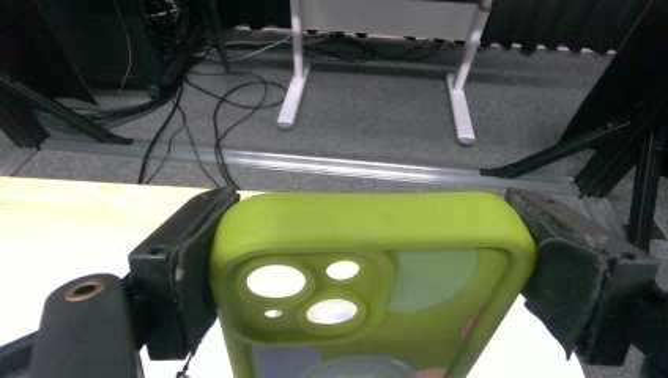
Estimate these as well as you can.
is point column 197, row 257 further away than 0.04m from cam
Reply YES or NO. YES
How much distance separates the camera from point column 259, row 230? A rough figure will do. 0.07m
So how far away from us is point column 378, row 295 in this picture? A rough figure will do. 0.08m
